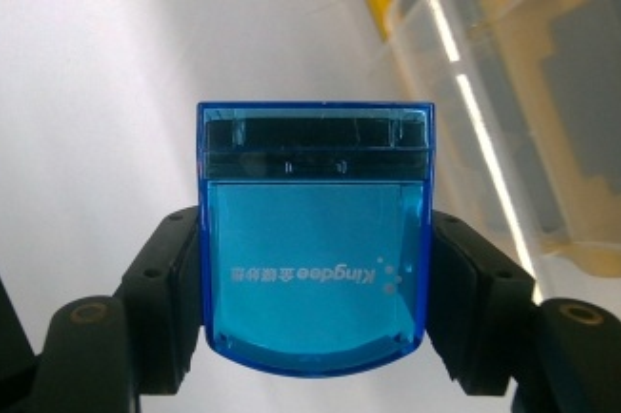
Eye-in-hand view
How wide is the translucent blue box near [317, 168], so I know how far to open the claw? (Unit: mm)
About 48 mm.
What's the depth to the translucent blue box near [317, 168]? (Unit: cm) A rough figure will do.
Around 8 cm.
